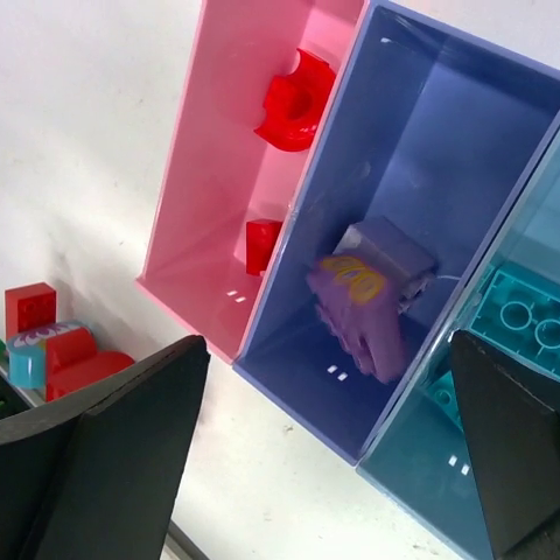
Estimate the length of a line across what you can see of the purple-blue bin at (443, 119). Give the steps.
Real size: about 16.4 cm
Opposite edges: (307, 429), (477, 38)
Size in the image = sqrt((477 - 307)^2 + (429 - 38)^2) = 426 px
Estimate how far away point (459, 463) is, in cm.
22.0
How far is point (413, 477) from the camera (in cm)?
20.1
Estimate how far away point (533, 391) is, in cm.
9.2
